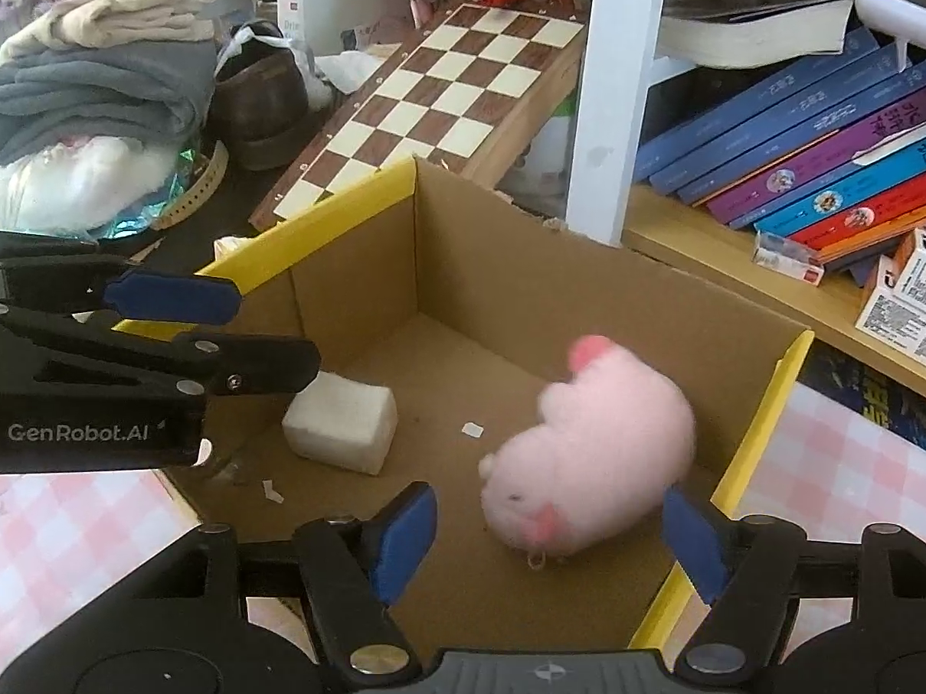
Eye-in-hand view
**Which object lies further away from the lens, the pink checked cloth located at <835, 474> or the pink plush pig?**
The pink checked cloth.

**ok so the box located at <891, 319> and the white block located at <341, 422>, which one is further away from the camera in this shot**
Looks like the box.

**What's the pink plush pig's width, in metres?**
The pink plush pig: about 0.07 m.

